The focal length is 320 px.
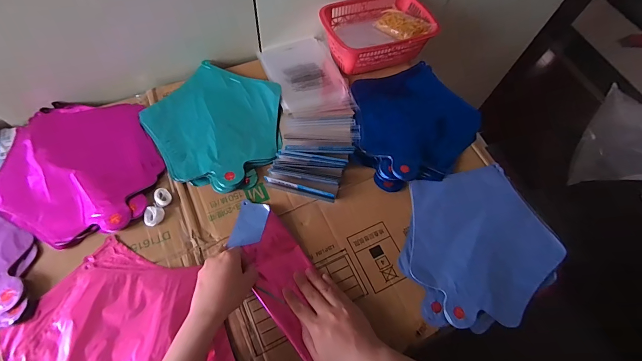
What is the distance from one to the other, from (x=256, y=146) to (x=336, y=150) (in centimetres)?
13.7

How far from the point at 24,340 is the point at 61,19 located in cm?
46.5

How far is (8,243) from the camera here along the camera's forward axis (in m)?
0.449

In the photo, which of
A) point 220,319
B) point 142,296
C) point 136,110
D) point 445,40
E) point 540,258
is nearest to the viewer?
point 220,319

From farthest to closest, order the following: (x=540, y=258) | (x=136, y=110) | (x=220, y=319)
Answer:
(x=136, y=110), (x=540, y=258), (x=220, y=319)

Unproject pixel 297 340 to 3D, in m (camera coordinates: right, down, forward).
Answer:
(-0.031, 0.213, 0.425)

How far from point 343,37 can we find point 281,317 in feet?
1.752

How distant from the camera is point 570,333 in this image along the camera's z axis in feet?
5.735

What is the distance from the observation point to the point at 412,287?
1.553ft

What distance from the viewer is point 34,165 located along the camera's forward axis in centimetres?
50.4

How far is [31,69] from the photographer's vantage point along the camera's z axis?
495 mm

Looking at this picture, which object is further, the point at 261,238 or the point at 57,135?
the point at 57,135

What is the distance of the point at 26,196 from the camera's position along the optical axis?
48.2cm

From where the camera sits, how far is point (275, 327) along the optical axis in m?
0.438

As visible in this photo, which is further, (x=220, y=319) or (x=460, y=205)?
(x=460, y=205)

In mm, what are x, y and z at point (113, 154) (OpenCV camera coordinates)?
(-340, -43, 522)

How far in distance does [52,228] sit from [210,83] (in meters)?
0.343

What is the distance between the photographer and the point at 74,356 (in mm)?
394

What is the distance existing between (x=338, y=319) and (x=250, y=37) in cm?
56.0

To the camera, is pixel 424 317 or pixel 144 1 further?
pixel 144 1

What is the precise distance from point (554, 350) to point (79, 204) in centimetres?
228.4

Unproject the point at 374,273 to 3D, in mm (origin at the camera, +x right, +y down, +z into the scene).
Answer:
(81, 140, 479)

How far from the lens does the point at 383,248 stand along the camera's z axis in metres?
0.497
